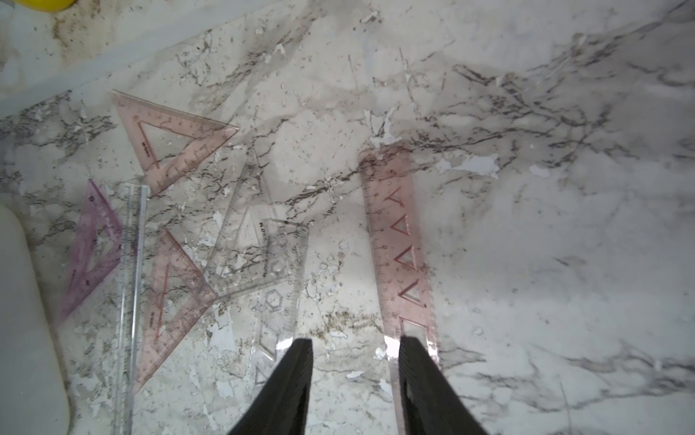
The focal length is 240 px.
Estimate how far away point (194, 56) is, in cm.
17.5
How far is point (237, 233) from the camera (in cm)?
17.1
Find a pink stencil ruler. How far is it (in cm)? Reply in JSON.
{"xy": [208, 133], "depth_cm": 17.3}
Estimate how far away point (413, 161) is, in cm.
14.4
